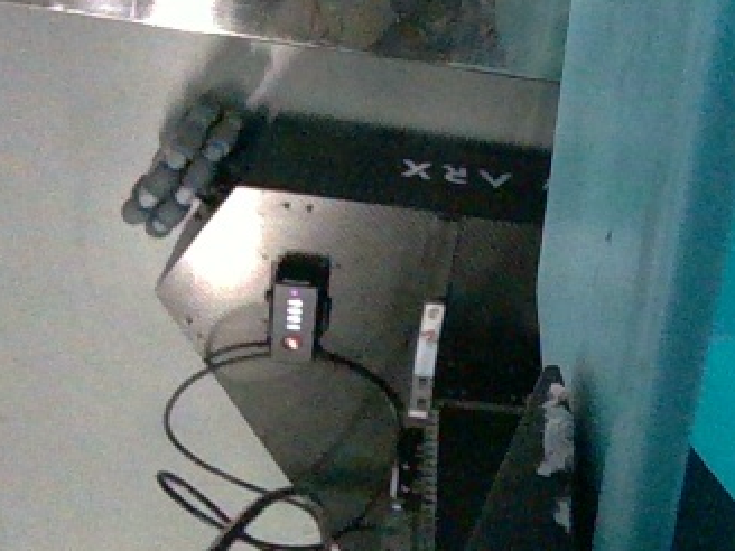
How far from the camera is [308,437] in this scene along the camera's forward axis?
3.239ft

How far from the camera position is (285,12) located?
0.164 meters

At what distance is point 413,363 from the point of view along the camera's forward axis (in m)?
0.912

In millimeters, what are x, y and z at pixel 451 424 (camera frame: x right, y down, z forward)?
(78, 137, 842)

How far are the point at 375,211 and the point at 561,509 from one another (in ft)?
2.446

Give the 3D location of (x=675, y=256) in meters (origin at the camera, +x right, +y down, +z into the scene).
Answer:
(0.020, -0.001, 0.057)

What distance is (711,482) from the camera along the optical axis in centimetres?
7.6

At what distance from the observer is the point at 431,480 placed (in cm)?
79.5

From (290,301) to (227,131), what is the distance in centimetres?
18.2

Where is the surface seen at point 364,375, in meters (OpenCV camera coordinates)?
(-0.002, 0.099, 0.930)

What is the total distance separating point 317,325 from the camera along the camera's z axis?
0.886 m

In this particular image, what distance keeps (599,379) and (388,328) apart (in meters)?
0.817

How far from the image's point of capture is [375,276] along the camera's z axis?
85.8 cm

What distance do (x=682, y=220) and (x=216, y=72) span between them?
90.3 cm

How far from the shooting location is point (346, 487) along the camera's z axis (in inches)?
40.50

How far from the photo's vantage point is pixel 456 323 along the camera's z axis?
87.9cm
